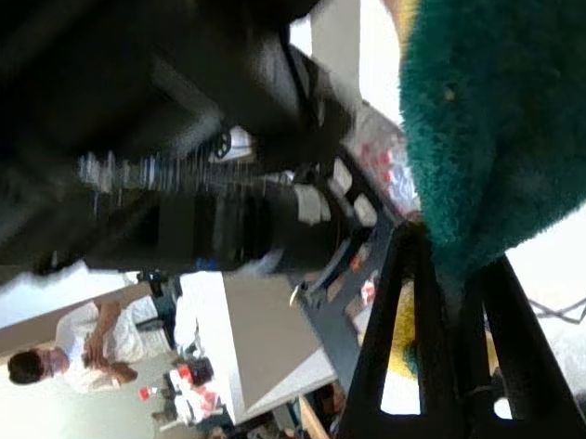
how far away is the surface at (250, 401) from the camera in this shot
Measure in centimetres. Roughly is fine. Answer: 165 cm
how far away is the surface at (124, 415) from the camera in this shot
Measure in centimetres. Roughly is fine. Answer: 377 cm
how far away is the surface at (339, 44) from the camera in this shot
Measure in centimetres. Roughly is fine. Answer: 50 cm
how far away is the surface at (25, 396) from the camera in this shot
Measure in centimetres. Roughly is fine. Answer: 348 cm
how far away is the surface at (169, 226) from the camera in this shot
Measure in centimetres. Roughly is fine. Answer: 46 cm
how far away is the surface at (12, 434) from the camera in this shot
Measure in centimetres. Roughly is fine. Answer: 353 cm
